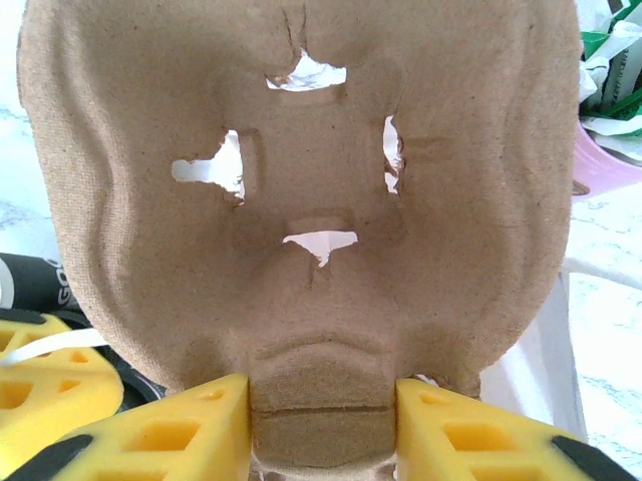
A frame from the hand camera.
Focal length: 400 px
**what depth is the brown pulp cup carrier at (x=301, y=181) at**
4.4 in

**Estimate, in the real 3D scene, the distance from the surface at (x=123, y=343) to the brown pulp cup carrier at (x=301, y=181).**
2.3 in

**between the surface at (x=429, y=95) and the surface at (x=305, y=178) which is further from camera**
The surface at (x=305, y=178)

